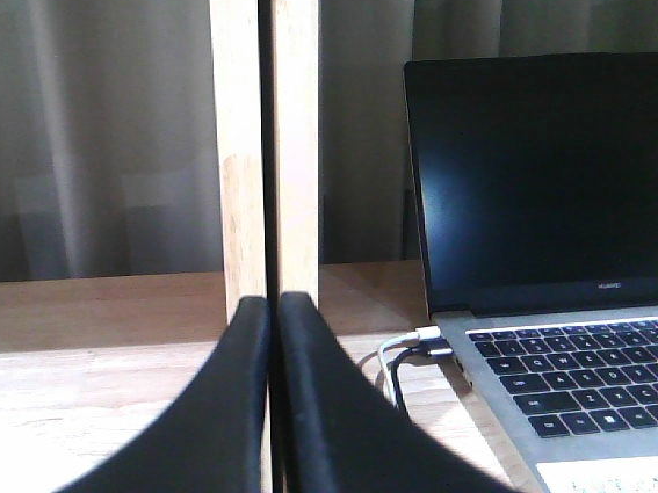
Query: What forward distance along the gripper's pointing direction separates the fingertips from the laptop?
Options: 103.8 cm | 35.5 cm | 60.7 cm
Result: 35.5 cm
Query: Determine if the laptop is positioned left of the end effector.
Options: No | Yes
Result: No
